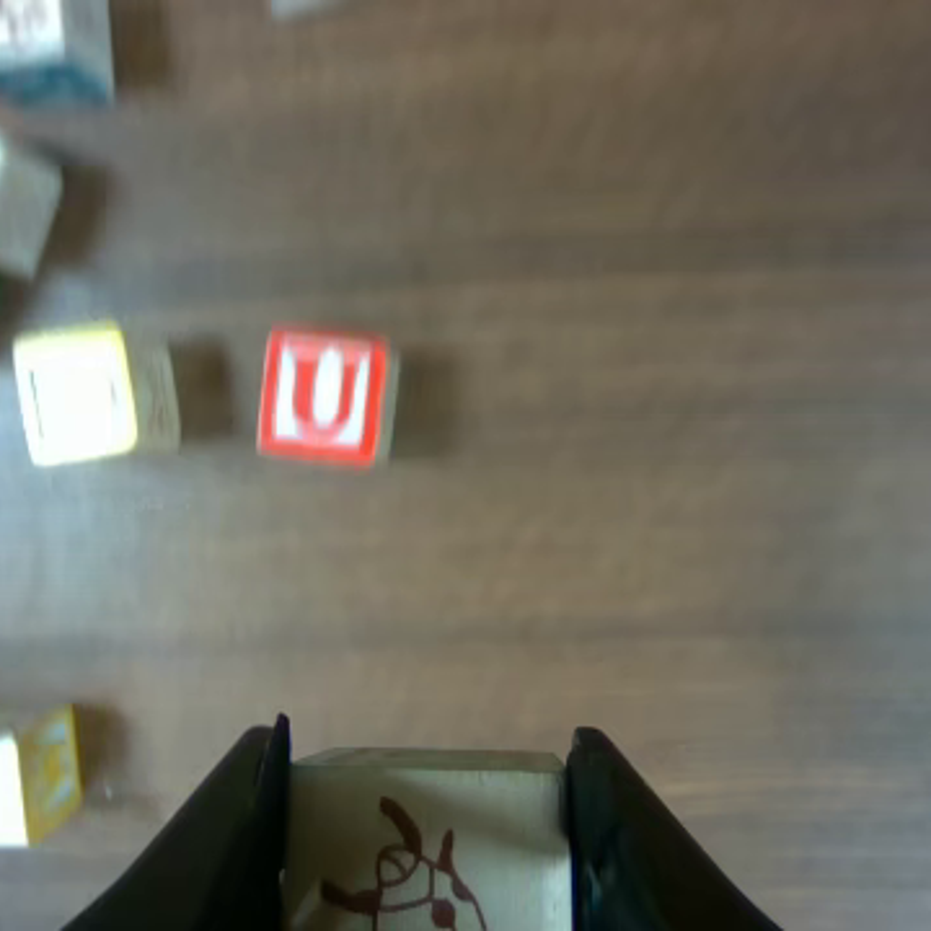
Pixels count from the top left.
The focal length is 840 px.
- Sweeping your eyes right to left across the picture, which one do you see second, the pale wooden cube at 417,854 or the yellowish cube at 94,396?
= the yellowish cube
- In an unmirrored copy of the camera image, which side of the yellowish cube at 94,396 would the pale wooden cube at 417,854 appear on: left or right?
= right
